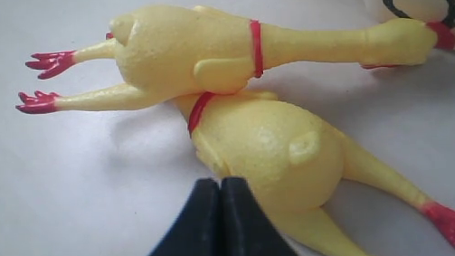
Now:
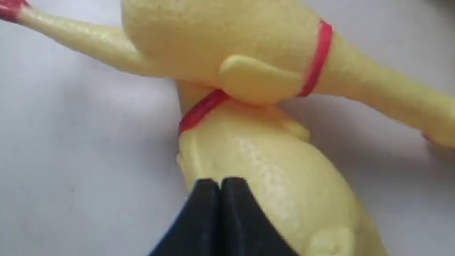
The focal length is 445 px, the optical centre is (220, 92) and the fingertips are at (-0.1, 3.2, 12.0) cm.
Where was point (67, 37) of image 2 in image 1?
[90, 103]
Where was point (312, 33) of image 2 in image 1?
[245, 28]
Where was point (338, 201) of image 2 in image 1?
[301, 119]
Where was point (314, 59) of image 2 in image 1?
[253, 43]
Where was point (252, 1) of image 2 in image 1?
[197, 24]
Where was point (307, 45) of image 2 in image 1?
[244, 36]
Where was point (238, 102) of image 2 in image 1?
[219, 95]
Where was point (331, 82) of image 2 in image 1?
[272, 54]
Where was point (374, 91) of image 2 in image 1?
[304, 48]
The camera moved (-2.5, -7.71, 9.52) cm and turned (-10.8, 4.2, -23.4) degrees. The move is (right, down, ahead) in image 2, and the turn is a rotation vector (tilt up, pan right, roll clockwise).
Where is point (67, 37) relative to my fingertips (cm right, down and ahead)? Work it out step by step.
In image 1: (90, 103)
Lens distortion: small
With the camera's turn undone = (90, 103) rotated by (10.8, -4.2, 23.4) degrees = (75, -42)
Parallax in y = -42 - 37 = -79 px
Pixels from centre = -42 - 92 = -134 px
Depth = (focal length × move down - pixels from centre × move ahead) / parallax = (445 × (-7.71) - (-134) × 9.52) / (-79) = (-3430.95 - (-1275.68)) / (-79) = -2155.27 / (-79) = 27.3 cm
Right of the camera = (x - centre x) × depth / focal length = (67 - 220) × 27.3 / 445 = -9.4 cm
Down from the camera = (y - centre y) × depth / focal length = (37 - 92) × 27.3 / 445 = -3.4 cm
Offset = (right, down, depth) - fingertips = (-9.4, -3.4, 27.3) - (-0.1, 3.2, 12.0) = (-9.3, -6.6, 15.3) cm
Between the fingers? no
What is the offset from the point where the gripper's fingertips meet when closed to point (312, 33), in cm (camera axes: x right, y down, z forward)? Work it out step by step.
In image 1: (245, 28)
Lens distortion: small
With the camera's turn undone = (245, 28) rotated by (10.8, -4.2, 23.4) degrees = (255, -49)
Parallax in y = -49 - 33 = -82 px
Pixels from centre = -49 - 92 = -141 px
Depth = (focal length × move down - pixels from centre × move ahead) / parallax = (445 × (-7.71) - (-141) × 9.52) / (-82) = (-3430.95 - (-1342.32)) / (-82) = -2088.63 / (-82) = 25.5 cm
Right of the camera = (x - centre x) × depth / focal length = (312 - 220) × 25.5 / 445 = 5.3 cm
Down from the camera = (y - centre y) × depth / focal length = (33 - 92) × 25.5 / 445 = -3.4 cm
Offset = (right, down, depth) - fingertips = (5.3, -3.4, 25.5) - (-0.1, 3.2, 12.0) = (5.4, -6.6, 13.5) cm
Between the fingers? no
